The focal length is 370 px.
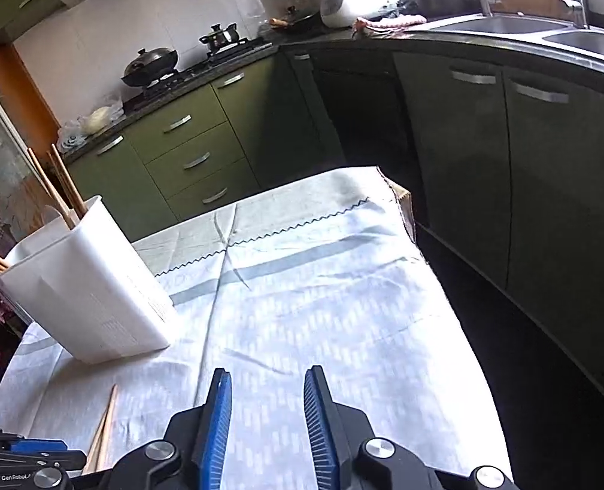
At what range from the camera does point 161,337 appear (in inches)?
13.19

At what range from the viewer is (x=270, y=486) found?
205mm

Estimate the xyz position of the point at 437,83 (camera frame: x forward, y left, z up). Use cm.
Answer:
(82.8, -34.8, 41.5)

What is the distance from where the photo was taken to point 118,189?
5.470 feet

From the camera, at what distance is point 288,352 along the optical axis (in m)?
0.294

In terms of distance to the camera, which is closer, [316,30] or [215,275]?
[215,275]

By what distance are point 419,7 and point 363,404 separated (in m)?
1.413

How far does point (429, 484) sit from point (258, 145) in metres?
1.889

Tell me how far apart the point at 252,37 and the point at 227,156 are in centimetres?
89.0

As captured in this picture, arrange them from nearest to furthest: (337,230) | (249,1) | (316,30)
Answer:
(337,230), (316,30), (249,1)

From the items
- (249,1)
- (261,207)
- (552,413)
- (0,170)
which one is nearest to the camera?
(261,207)

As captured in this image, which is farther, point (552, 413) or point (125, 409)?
point (552, 413)

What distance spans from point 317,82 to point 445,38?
32.86 inches

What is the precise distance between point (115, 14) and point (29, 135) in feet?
2.970

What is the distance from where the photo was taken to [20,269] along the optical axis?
26.3cm

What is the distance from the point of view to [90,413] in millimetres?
302

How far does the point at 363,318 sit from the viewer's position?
0.979ft

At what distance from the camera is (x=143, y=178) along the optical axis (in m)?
1.692

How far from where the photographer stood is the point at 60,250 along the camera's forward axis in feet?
0.839

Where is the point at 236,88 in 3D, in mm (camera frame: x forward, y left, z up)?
(1653, 297, 767)

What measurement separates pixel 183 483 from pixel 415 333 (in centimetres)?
23.2

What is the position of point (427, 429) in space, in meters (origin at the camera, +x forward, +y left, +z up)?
(0.206, -0.084, -0.115)

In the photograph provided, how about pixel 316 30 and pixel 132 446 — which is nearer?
pixel 132 446
